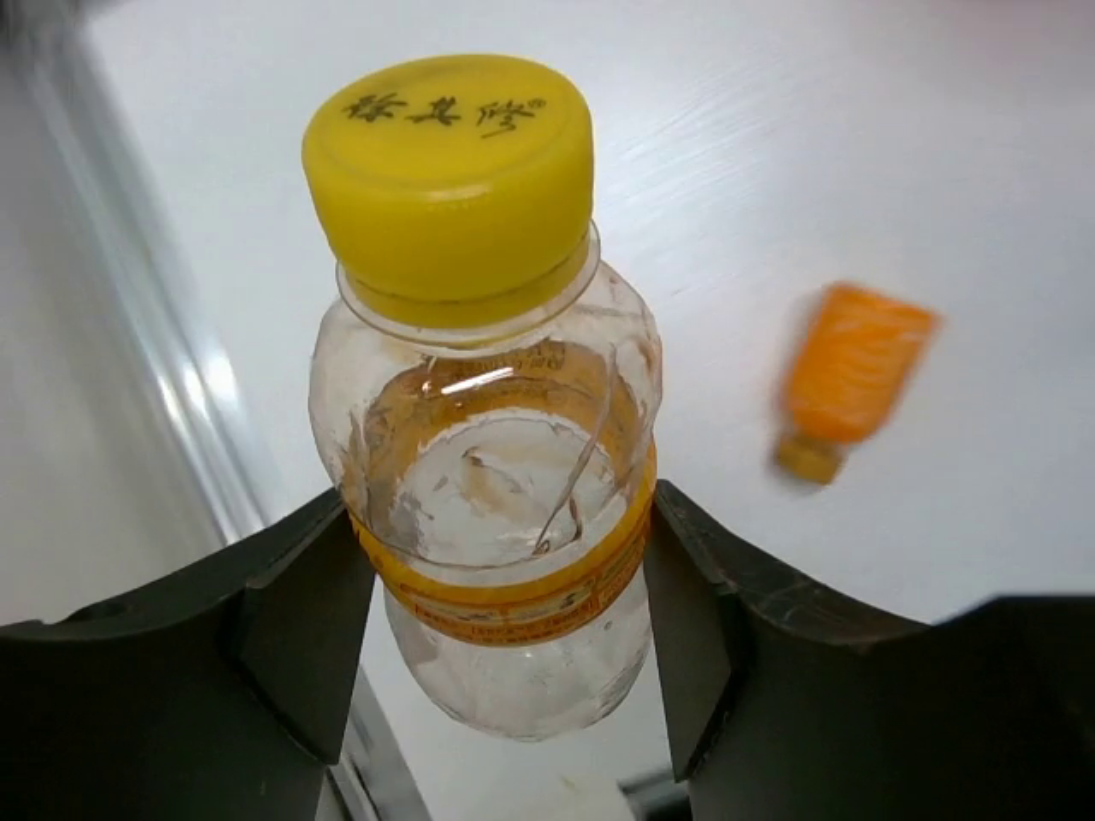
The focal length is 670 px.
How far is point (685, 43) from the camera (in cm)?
43.7
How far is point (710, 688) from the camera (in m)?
0.09
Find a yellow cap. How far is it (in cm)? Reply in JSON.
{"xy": [450, 163], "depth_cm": 7.1}
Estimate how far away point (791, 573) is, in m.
0.09
